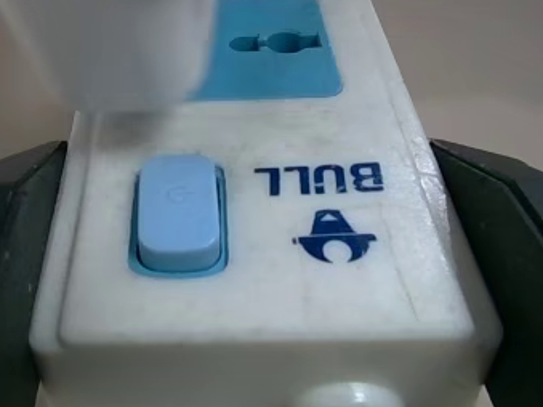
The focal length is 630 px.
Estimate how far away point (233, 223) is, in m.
0.087
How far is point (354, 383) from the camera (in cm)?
7.9
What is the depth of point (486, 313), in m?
0.075
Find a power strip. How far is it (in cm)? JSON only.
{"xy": [345, 310], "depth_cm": 7.7}
